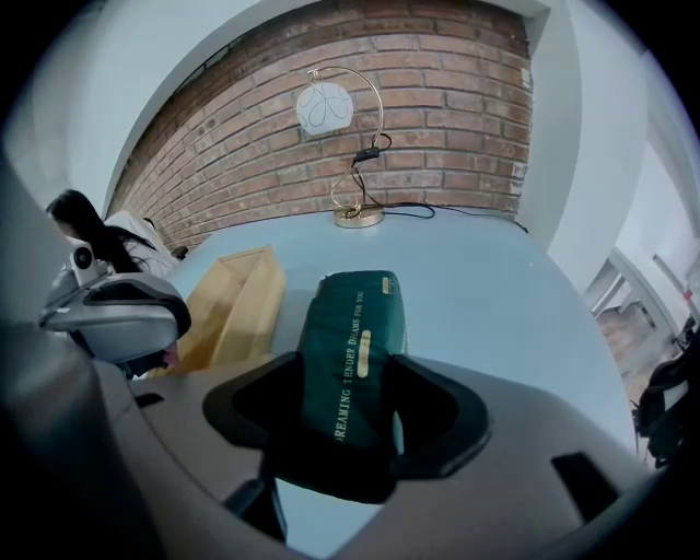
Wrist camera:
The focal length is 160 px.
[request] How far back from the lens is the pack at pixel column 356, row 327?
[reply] 11.2 cm
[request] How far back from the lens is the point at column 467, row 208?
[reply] 46.2 cm
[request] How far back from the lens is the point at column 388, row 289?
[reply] 13.5 cm
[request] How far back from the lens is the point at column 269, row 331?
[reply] 21.7 cm
